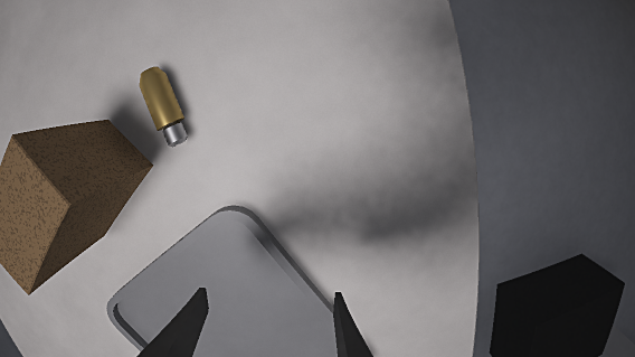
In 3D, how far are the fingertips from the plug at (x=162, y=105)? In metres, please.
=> ~0.132 m.
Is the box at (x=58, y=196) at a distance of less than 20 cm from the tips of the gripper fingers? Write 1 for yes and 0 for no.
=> 1
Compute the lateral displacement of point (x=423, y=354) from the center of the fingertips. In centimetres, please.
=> Right by 12.5 cm.
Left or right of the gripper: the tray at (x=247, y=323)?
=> Left.
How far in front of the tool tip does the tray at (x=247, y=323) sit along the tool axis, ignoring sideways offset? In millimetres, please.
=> ~64 mm.
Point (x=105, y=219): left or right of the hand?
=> Left.
